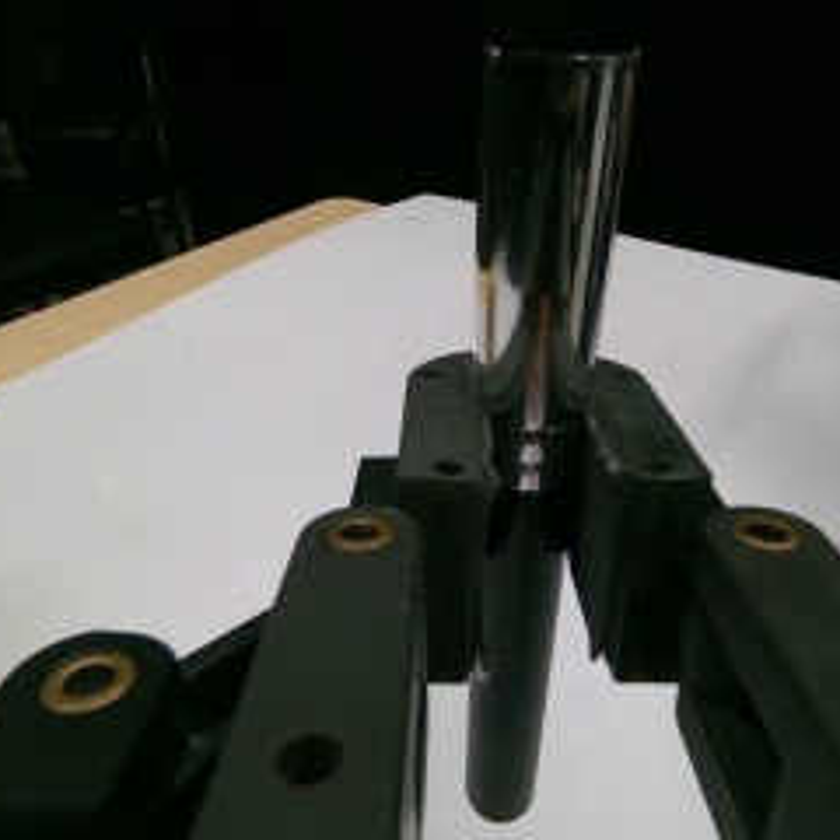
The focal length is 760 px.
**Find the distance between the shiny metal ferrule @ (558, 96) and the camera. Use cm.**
About 7.3 centimeters.

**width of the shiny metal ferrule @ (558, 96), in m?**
My estimate is 0.014 meters.

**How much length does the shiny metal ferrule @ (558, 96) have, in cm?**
Maybe 5.0 centimeters.

